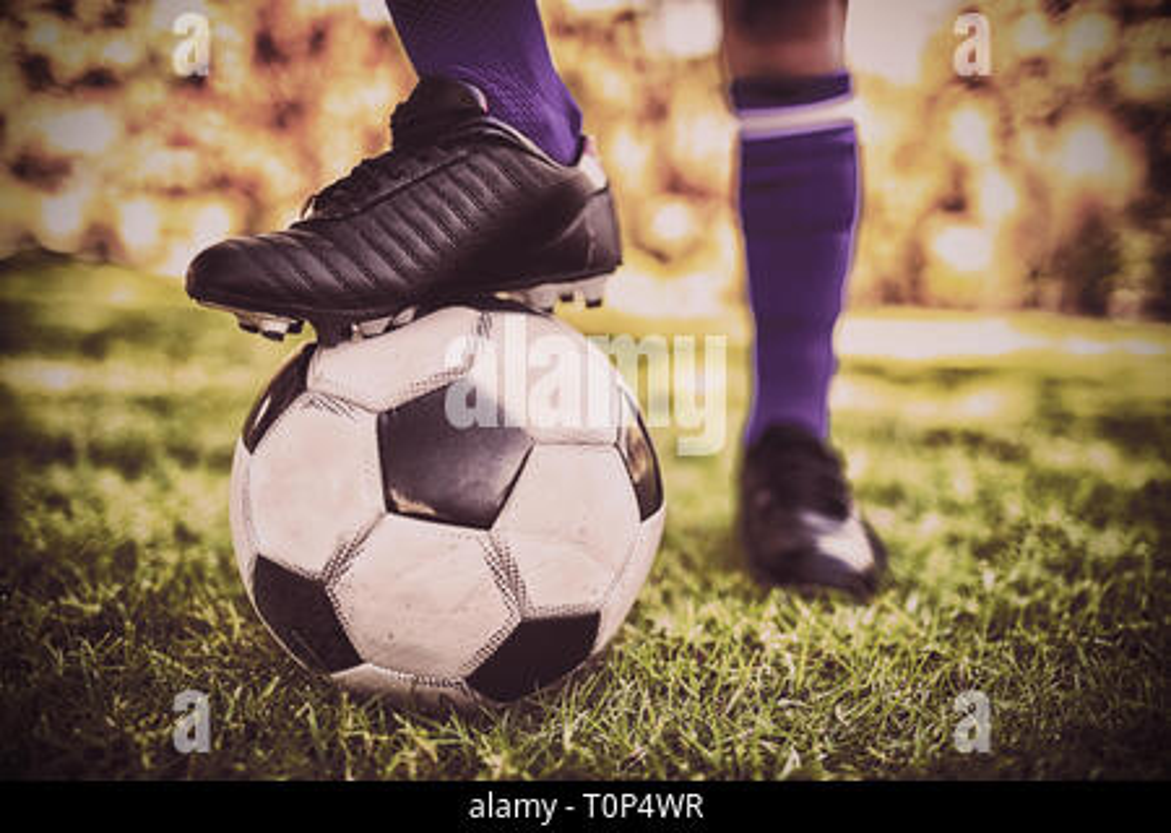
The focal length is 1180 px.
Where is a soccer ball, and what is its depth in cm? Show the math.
Location: (446, 506)
Endpoints: (238, 547), (654, 464)
Apparent size = √((654 - 238)² + (547 - 464)²) = 424 px
True size ≈ 21.9 cm
Distance = focal length · true size / apparent size = 1180 · 21.9 / 424 = 60.9 cm
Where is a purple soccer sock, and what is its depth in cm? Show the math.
Location: (794, 238)
Endpoints: (792, 423), (797, 79)
Apparent size = √((797 - 792)² + (423 - 79)²) = 344 px
True size ≈ 25.4 cm
Distance = focal length · true size / apparent size = 1180 · 25.4 / 344 = 87.1 cm
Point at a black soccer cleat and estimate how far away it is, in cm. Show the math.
Location: (422, 230)
Endpoints: (188, 292), (605, 183)
Apparent size = √((605 - 188)² + (292 - 183)²) = 431 px
True size ≈ 24.1 cm
Distance = focal length · true size / apparent size = 1180 · 24.1 / 431 = 66.0 cm
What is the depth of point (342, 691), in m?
0.63
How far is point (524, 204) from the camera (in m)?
0.68
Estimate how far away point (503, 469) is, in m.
0.60
